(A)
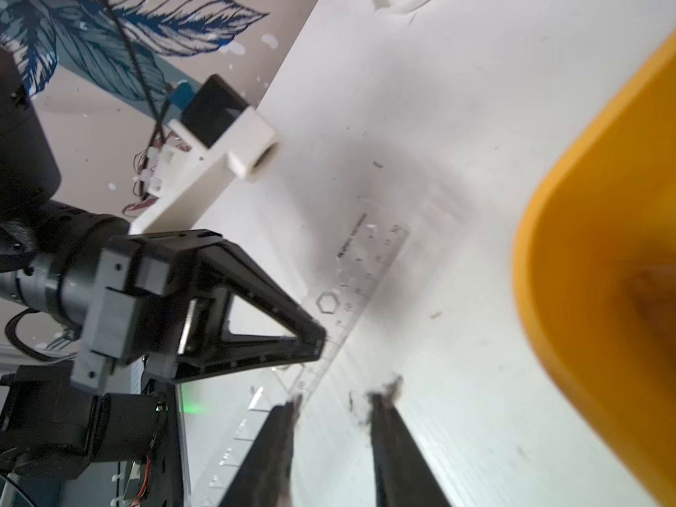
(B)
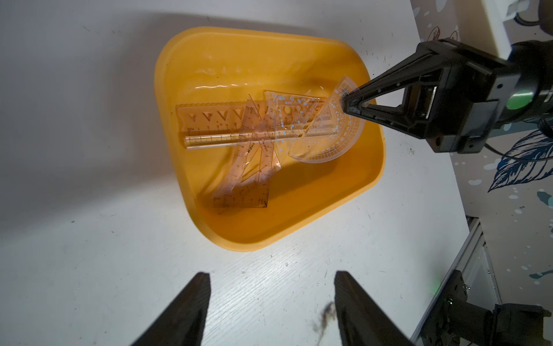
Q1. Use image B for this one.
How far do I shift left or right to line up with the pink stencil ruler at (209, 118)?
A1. Left: 6.6 centimetres.

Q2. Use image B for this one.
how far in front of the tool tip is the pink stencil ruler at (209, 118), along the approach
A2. 13.9 centimetres.

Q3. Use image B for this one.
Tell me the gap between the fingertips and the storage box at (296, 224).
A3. 7.8 centimetres.

